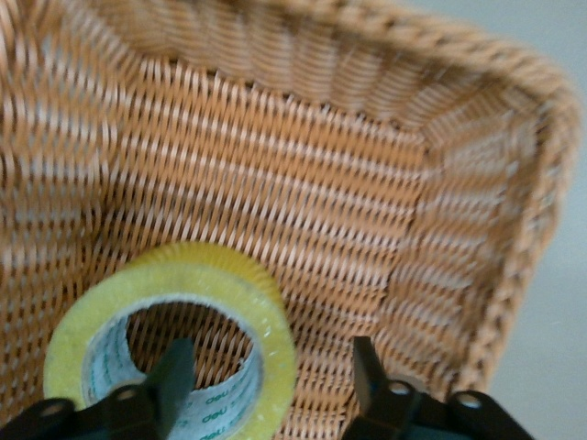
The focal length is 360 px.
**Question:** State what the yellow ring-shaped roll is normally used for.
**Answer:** It is a roll of tape, normally used for sticking things together or sealing packages.

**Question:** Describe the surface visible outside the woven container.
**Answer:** It is a plain, smooth, pale grey-blue surface.

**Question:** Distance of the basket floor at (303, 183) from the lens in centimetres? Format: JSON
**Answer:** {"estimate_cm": 19.4}

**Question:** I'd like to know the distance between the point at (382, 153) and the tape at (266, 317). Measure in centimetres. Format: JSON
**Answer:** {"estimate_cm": 10.7}

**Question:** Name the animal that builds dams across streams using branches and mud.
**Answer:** The beaver.

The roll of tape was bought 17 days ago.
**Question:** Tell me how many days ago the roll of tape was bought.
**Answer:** The roll of tape was bought 17 days ago.

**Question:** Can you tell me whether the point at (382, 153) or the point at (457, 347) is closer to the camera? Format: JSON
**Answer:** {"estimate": "point at (457, 347)"}

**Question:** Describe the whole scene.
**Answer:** A brown woven basket fills most of the view, with a roll of yellow tape inside it. Two black gripper fingers reach in from the bottom edge, and a plain pale surface shows on the right.

